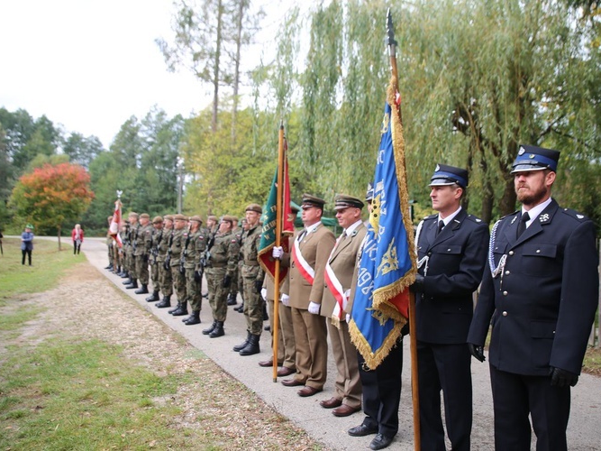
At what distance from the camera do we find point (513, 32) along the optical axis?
24.1 ft

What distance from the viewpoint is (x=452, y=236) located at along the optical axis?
3.30 m

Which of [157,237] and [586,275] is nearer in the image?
[586,275]

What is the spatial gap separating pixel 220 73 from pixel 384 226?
25.4m

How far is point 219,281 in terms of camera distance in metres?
7.90

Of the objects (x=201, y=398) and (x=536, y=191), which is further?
(x=201, y=398)

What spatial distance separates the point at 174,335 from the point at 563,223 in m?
6.61

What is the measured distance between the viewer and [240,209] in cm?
1929

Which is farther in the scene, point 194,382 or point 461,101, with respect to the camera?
point 461,101

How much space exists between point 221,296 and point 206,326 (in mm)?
889

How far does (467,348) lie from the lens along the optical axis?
3.22 metres

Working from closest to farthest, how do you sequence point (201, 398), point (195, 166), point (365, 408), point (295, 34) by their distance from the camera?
1. point (365, 408)
2. point (201, 398)
3. point (295, 34)
4. point (195, 166)

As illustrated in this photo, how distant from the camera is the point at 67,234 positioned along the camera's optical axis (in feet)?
172

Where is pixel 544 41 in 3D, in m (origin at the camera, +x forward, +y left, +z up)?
(7.40, -3.80, 2.86)

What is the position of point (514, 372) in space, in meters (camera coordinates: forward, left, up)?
(2.63, -1.18, -0.81)

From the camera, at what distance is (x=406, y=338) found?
7302mm

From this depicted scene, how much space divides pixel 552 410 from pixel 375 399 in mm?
1631

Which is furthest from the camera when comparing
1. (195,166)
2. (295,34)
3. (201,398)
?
(195,166)

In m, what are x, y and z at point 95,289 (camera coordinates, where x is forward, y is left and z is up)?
(13.45, 5.66, -1.78)

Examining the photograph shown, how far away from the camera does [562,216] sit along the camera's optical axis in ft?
8.66

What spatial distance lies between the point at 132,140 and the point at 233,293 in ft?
239

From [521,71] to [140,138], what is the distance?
252 feet

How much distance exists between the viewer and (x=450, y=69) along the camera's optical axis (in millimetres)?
7714
